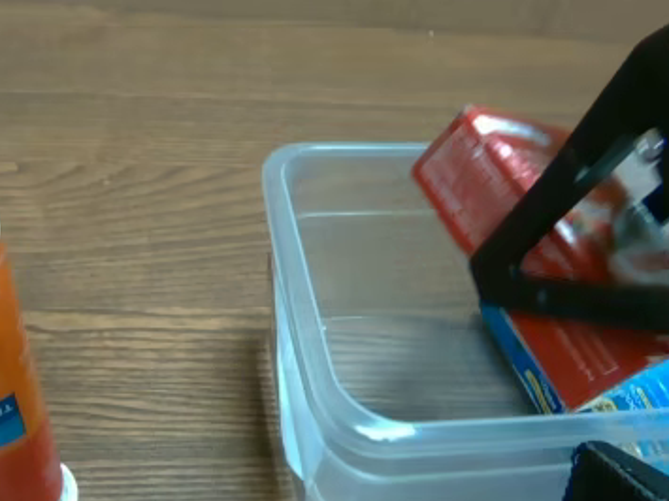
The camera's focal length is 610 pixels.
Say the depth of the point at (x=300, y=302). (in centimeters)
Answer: Approx. 17.2 cm
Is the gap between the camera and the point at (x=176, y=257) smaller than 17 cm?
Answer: Nope
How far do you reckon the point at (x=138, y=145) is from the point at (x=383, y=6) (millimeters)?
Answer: Approx. 315 mm
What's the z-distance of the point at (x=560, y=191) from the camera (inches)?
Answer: Approx. 6.2 in
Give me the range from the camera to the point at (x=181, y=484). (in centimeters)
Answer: Approx. 23.4 cm
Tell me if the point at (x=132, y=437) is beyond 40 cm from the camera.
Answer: Nope
